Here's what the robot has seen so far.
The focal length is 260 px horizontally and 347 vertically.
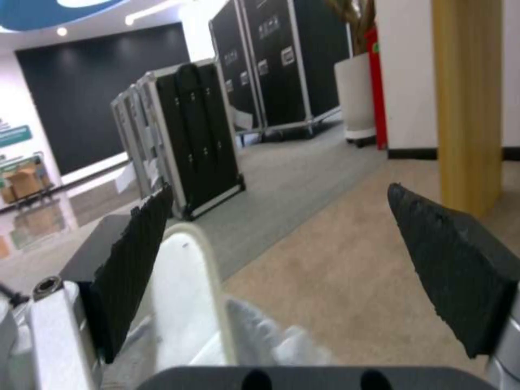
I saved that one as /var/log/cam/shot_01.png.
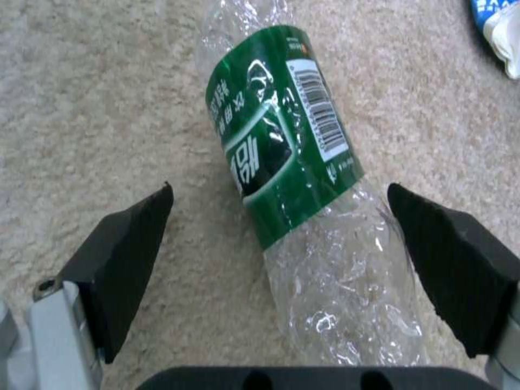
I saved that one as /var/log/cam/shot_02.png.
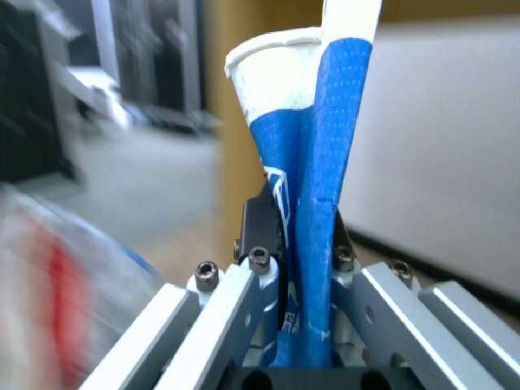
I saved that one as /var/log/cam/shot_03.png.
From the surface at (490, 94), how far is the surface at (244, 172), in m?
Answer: 0.71 m
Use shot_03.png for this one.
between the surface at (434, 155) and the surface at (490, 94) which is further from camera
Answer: the surface at (434, 155)
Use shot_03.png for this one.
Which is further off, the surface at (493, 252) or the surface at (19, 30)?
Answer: the surface at (19, 30)
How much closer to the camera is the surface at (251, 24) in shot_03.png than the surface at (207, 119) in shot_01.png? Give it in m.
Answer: 1.14 m
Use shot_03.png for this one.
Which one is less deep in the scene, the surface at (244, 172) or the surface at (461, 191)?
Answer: the surface at (244, 172)
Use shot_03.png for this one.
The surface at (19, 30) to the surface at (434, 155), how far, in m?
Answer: 1.69 m
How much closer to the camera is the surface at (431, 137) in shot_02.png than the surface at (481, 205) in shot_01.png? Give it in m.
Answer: 0.66 m
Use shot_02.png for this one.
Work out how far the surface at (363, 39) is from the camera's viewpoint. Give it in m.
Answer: 0.24 m
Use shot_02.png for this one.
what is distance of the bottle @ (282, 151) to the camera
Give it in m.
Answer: 0.10 m
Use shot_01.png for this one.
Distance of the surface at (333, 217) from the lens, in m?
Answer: 1.21 m
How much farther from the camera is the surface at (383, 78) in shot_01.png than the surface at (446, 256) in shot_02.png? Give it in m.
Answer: 1.41 m
